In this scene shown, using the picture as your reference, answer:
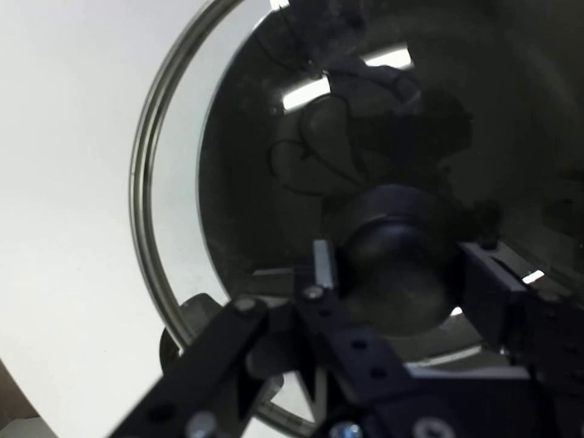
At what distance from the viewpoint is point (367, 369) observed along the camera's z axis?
8.9 cm

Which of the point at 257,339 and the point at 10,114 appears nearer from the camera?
the point at 257,339

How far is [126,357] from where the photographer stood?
0.446 metres

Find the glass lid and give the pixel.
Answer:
(280, 219)

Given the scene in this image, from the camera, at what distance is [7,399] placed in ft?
5.062

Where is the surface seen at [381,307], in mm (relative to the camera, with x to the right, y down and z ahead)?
(31, 31, 155)

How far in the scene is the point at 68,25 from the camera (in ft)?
1.163

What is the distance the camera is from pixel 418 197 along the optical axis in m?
0.167

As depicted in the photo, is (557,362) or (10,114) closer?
(557,362)

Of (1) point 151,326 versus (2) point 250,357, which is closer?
(2) point 250,357

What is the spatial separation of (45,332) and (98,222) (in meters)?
0.143

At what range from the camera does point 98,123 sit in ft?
1.228

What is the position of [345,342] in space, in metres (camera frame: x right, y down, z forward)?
(0.012, 0.027, 0.098)

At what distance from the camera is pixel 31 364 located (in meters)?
0.474

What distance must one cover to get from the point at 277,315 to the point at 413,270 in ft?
0.179

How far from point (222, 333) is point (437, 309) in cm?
8.2

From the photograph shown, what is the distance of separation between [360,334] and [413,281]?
58 millimetres

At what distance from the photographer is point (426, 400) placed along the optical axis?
78 mm
